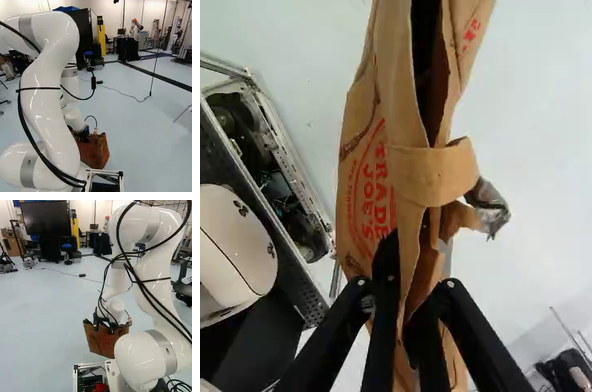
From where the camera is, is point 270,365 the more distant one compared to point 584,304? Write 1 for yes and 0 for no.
0
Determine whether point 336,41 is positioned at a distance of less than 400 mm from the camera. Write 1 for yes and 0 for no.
0
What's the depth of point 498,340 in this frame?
about 87 mm
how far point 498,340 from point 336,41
about 673 mm
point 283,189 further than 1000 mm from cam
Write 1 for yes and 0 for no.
0
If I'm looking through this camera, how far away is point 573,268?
about 989 mm
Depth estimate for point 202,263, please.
about 212 mm
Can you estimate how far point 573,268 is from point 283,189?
about 1417 mm
